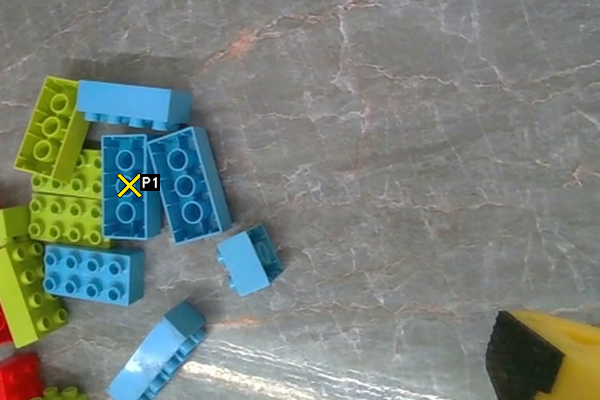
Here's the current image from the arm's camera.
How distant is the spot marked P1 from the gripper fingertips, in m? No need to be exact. 0.24
